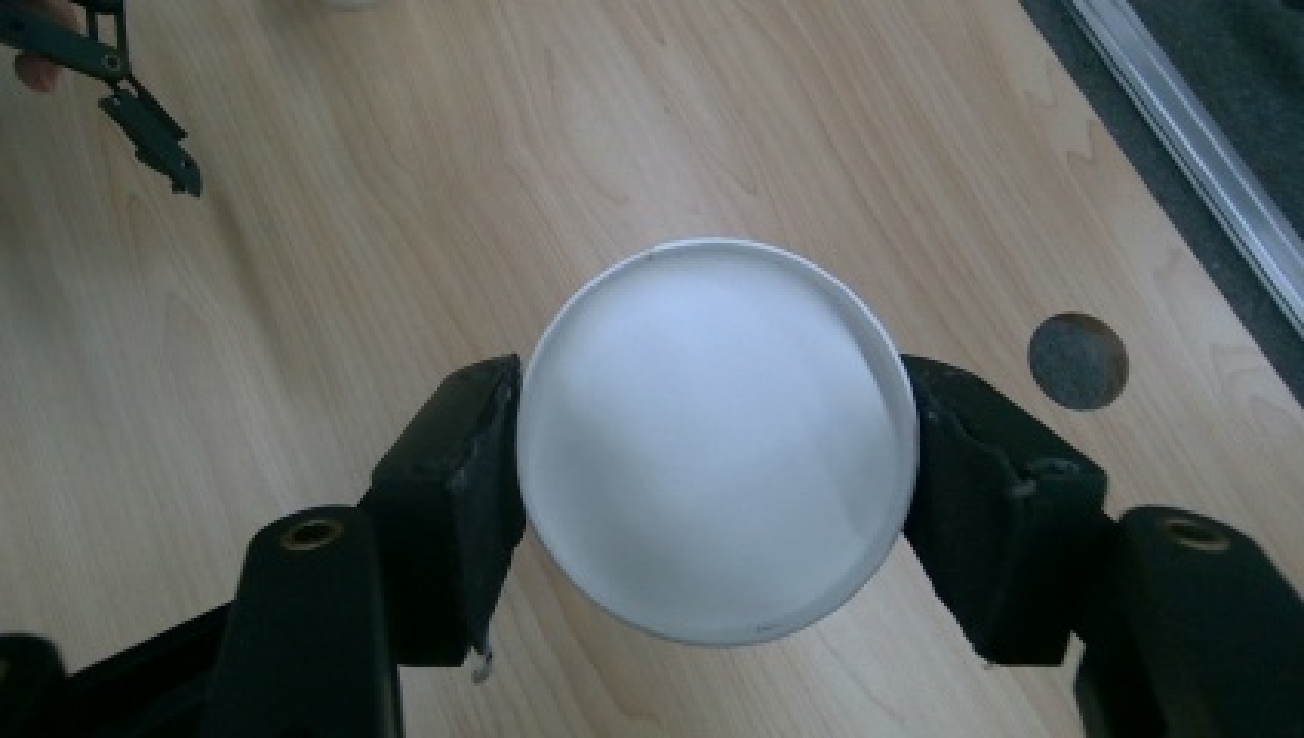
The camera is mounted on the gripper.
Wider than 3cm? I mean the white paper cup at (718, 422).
Yes.
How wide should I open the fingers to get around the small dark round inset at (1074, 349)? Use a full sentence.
To grasp the small dark round inset at (1074, 349), the gripper must open about 4.9cm.
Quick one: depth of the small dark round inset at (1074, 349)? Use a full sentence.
The camera sees the small dark round inset at (1074, 349) at a depth of 33.3cm.
